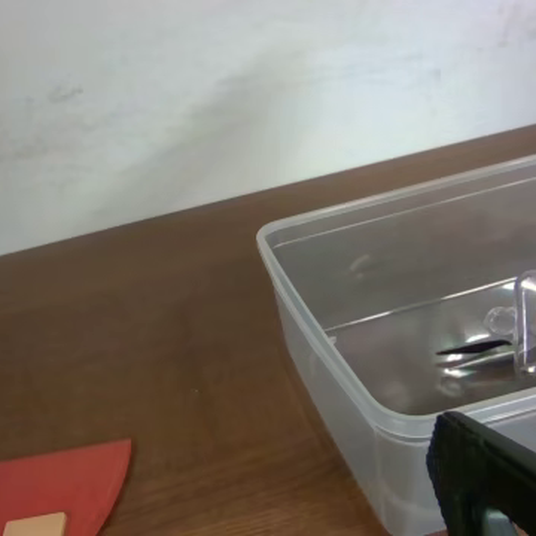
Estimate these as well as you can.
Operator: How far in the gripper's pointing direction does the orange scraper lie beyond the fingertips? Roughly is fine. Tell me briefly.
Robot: 133 mm more.
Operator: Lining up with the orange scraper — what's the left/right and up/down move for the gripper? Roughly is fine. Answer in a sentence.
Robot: Go 84 mm left and 171 mm down.
